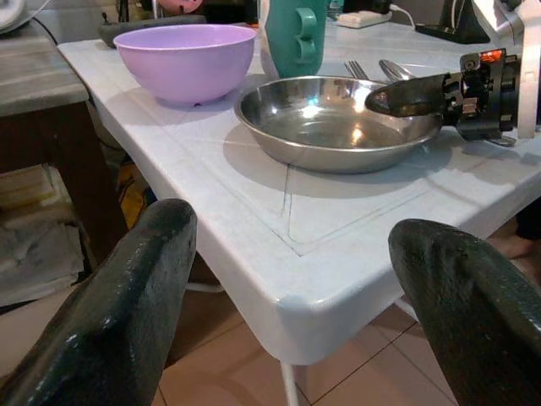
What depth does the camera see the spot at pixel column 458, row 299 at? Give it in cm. 7.1 cm
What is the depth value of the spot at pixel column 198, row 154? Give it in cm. 27.3 cm
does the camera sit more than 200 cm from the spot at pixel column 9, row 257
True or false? false
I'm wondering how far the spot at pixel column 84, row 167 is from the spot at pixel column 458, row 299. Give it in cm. 51.8 cm
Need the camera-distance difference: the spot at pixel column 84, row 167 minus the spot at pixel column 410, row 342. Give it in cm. -41.8 cm
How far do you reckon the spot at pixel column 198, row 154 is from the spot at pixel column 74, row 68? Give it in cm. 36.9 cm
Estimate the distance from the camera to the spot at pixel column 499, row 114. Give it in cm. 22.9 cm
